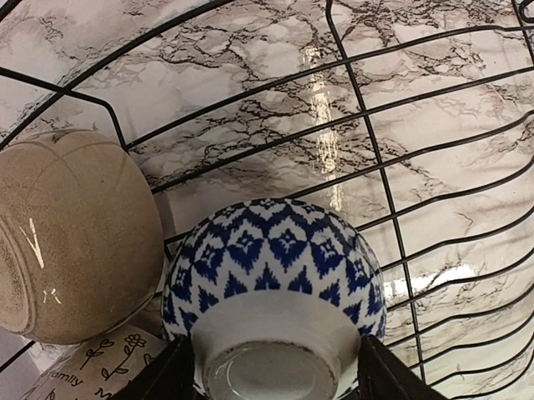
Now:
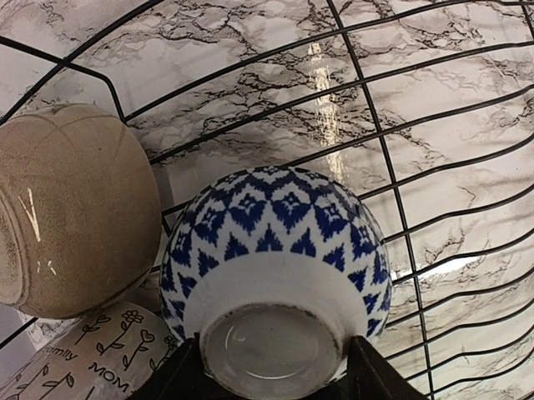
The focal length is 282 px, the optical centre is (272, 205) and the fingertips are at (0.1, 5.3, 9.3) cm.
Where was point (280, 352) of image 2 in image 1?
[280, 382]
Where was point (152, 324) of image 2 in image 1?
[154, 348]
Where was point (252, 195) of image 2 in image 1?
[249, 232]
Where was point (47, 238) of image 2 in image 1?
[52, 272]
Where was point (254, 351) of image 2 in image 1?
[255, 381]
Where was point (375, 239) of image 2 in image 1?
[370, 270]
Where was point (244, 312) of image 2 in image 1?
[244, 348]
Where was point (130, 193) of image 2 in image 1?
[133, 224]
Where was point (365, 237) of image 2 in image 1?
[360, 271]
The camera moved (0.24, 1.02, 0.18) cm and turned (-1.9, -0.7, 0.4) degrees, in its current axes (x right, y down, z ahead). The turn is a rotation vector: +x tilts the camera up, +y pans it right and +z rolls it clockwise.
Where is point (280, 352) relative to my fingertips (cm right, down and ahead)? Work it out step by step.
In image 1: (280, 382)
Lens distortion: too large to triangulate
Estimated depth ≈ 8.6 cm
Right of the camera ≈ 0.3 cm
Down from the camera ≈ 5.0 cm
From the fingertips = (right, down, depth) − fingertips = (0.3, 5.0, 8.6) − (0.1, 5.3, 9.3) = (0.2, -0.3, -0.7) cm
Between the fingers? yes
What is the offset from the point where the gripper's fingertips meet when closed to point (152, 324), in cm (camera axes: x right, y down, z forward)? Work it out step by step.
In image 1: (154, 348)
Lens distortion: too large to triangulate
Estimated depth ≈ 13.8 cm
Right of the camera ≈ -6.7 cm
Down from the camera ≈ 6.6 cm
From the fingertips = (right, down, depth) − fingertips = (-6.7, 6.6, 13.8) − (0.1, 5.3, 9.3) = (-6.8, 1.3, 4.5) cm
Between the fingers? no
